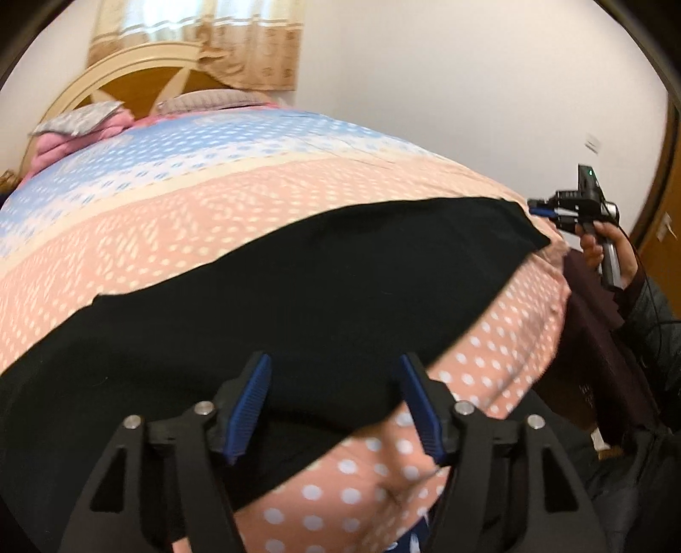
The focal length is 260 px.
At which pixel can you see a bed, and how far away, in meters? 213,204, 0.275 metres
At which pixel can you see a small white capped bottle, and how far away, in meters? This photo doesn't show any small white capped bottle.
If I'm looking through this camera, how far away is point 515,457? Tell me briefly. The depth at point 515,457 is 0.055 metres.
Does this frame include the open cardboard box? No.
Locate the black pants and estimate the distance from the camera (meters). 298,298, 0.170 metres
